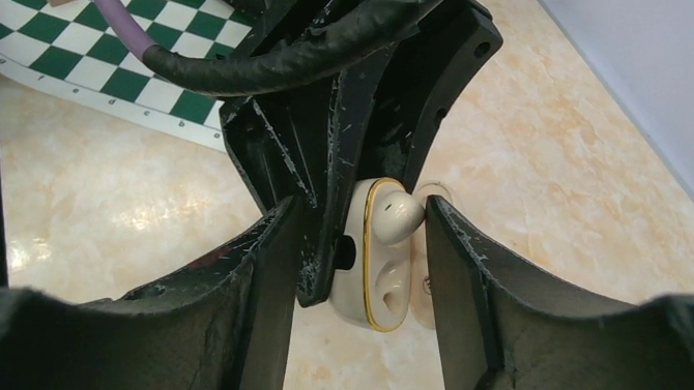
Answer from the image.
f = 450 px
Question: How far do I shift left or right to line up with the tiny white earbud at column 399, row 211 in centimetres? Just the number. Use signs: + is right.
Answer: 1.2

